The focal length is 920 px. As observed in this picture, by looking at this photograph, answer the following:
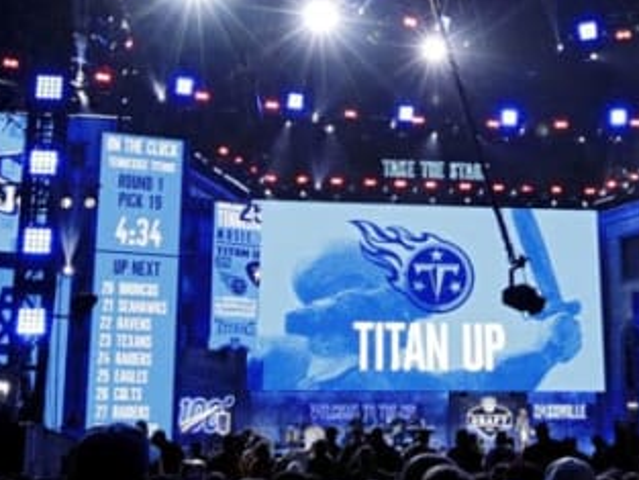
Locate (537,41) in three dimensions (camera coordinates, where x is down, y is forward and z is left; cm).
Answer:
(-503, 2293, -554)

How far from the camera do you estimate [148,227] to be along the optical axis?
1665 cm

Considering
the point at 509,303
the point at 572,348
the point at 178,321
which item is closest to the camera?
the point at 509,303

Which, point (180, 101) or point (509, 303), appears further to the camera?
point (180, 101)

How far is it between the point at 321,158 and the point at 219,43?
147 inches

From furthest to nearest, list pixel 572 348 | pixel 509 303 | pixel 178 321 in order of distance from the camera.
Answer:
pixel 572 348, pixel 178 321, pixel 509 303

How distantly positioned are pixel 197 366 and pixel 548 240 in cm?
808

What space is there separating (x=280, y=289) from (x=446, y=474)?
16106 millimetres

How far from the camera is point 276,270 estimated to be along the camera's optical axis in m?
19.4

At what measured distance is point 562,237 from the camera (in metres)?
20.3

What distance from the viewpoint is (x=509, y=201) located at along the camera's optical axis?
21505mm

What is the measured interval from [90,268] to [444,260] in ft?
24.0

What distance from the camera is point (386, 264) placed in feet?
64.3

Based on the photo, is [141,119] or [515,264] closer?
[515,264]

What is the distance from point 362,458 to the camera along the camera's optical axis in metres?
7.48

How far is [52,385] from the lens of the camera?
1660cm

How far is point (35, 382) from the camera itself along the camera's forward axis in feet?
39.3

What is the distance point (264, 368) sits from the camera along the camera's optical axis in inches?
760

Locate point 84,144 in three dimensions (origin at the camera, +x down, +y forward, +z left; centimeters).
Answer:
(-176, 1754, 427)

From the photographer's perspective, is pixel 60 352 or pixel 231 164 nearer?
pixel 60 352

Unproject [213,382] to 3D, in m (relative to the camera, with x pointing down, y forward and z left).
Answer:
(2.89, 18.93, 2.11)

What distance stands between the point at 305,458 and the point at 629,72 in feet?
57.9

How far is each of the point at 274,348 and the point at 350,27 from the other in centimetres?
759
